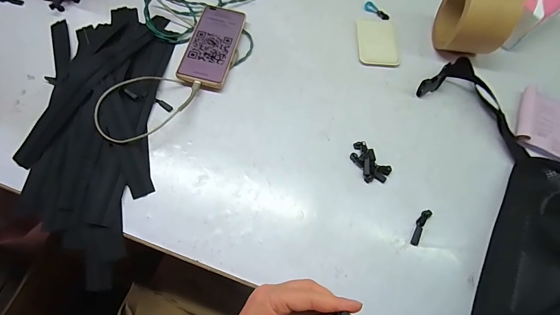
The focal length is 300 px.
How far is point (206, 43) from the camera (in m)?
0.496
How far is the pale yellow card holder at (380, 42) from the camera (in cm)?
52.7
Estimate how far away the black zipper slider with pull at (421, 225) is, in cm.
39.8
